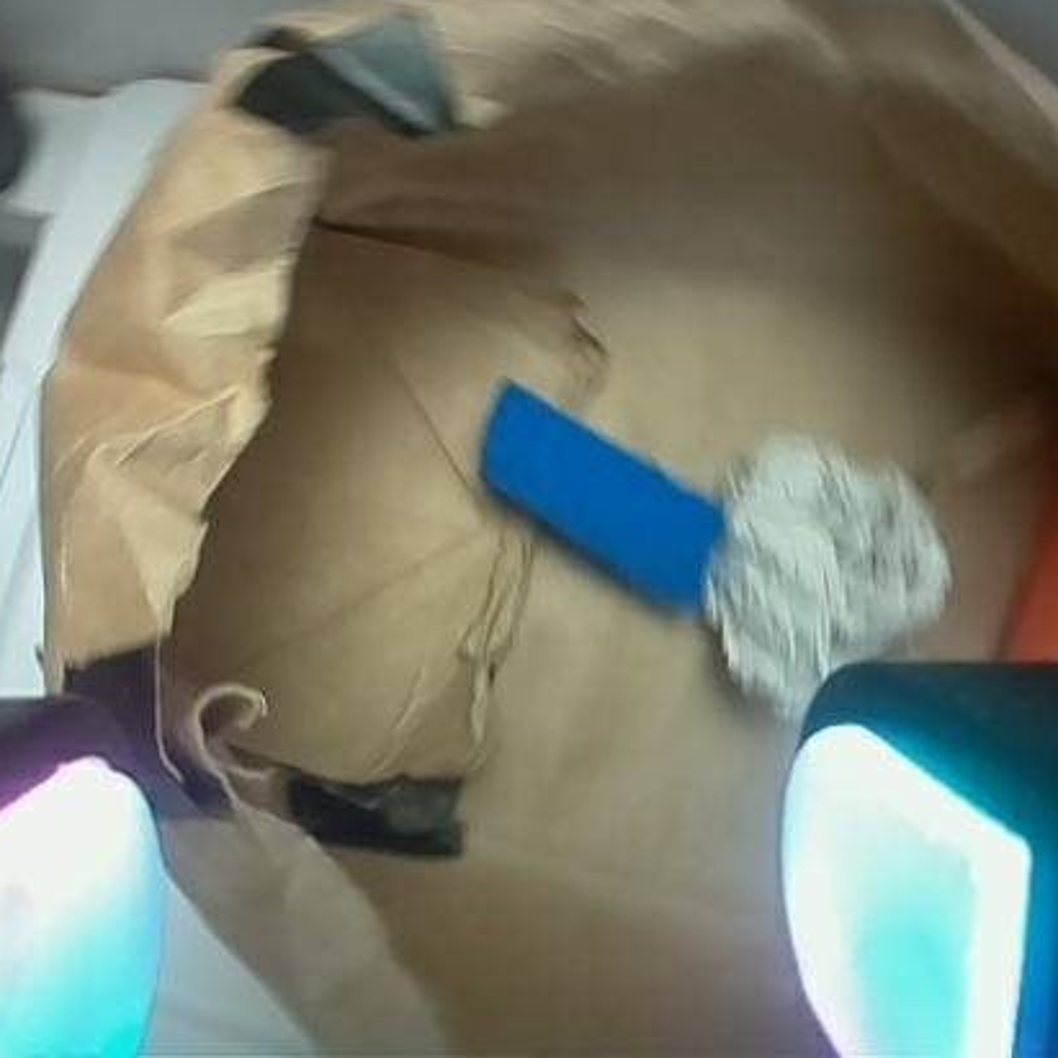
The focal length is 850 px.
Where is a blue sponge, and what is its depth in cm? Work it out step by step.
Position in the image: (639, 523)
Endpoints: (487, 433), (706, 564)
Span in pixels = √((706 - 487)² + (564 - 433)²) = 255 px
Physical span ≈ 6.6 cm
Distance = focal length · physical span / span in pixels = 850 · 6.6 / 255 = 22.0 cm
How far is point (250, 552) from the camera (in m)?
0.245
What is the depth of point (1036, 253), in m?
0.187
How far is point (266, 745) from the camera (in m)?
0.234
